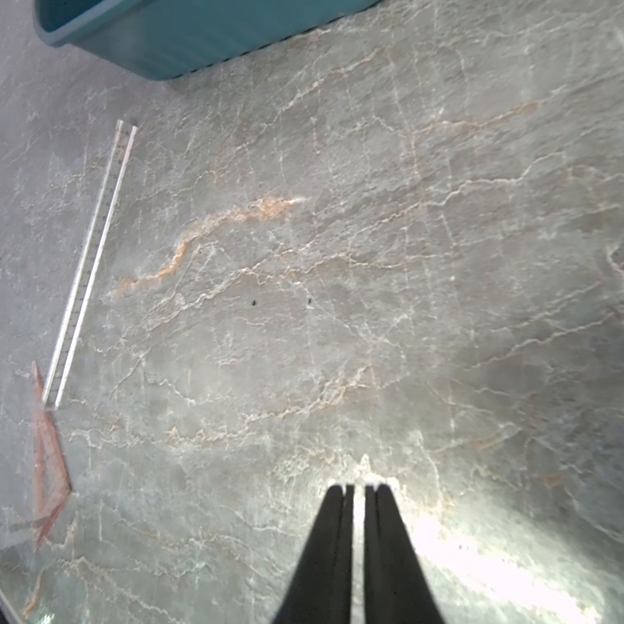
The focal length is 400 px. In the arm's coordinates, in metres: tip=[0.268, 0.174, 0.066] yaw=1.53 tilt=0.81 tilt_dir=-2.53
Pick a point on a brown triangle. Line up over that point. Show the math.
Brown triangle: pixel (45, 467)
Going straight down, the gripper lands at: (438, 460)
Gap right in the picture ≈ -0.316 m
Gap up in the picture ≈ -0.049 m
Picture right, in the arm's axes = (cos(yaw), sin(yaw)) = (cos(1.53), sin(1.53)) = (0.041, 0.999)
Picture up, in the arm's axes = (-sin(yaw), cos(yaw)) = (-0.999, 0.041)
Move = gap right * picture right + gap up * picture up = -0.316 * (0.041, 0.999) + (-0.049) * (-0.999, 0.041) = (0.036, -0.318) m
Goal = tip + move = (0.268, 0.174) + (0.036, -0.318) = (0.304, -0.144) m
Distance to move = sqrt(0.036^2 + (-0.318)^2) = 0.320 m
Lined up before the move (within 0.02 m)? 0.320 >= 0.02, so no
